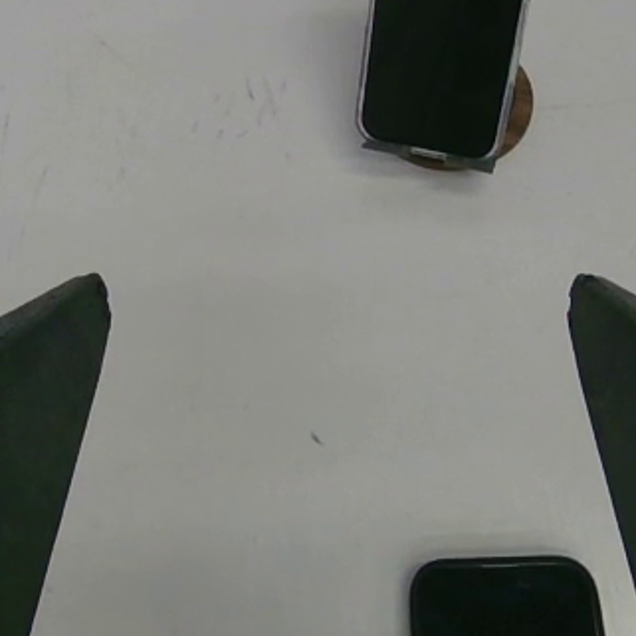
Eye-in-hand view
lateral move to align with the dark phone seen at (484,613) ... right: 2.2 inches
